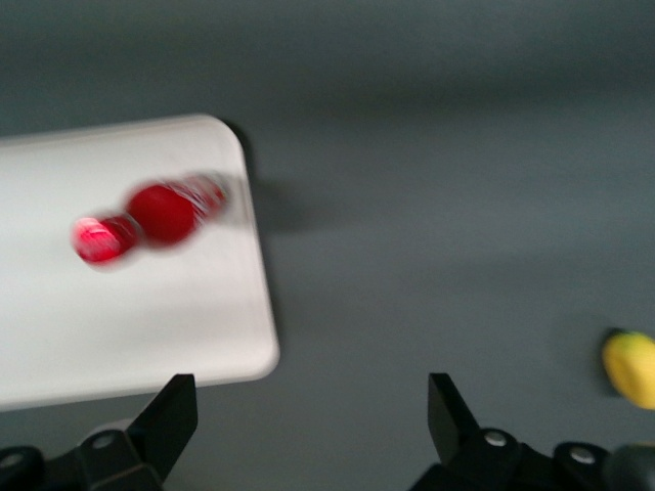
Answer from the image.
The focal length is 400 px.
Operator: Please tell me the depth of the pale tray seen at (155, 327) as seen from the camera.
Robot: 40.5 cm
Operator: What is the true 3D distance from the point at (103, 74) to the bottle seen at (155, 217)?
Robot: 19.2 cm
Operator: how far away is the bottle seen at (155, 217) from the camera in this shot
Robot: 24.7 cm
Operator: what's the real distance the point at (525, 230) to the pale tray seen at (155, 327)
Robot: 39.2 cm
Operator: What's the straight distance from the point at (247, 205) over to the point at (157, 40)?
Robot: 16.3 cm
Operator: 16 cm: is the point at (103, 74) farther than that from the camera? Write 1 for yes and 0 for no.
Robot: 1
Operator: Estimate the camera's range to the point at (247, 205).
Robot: 37.9 cm
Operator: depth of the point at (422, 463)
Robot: 46.1 cm
